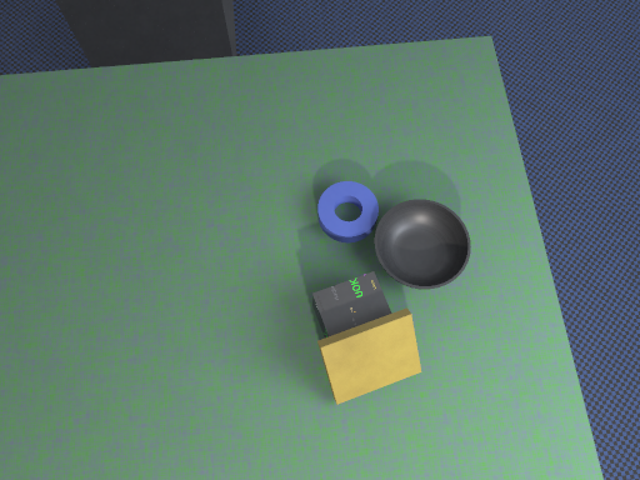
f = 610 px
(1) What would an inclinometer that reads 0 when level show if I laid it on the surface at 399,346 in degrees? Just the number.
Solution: 52
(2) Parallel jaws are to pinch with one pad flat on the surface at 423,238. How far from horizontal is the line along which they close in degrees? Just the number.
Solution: 90
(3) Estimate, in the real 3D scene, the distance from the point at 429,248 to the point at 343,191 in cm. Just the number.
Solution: 11.6
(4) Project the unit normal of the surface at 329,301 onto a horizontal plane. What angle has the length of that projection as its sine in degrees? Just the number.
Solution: 0
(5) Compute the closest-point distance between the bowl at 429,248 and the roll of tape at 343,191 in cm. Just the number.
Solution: 0.9
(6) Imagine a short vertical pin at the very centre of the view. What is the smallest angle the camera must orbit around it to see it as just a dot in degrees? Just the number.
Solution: 21
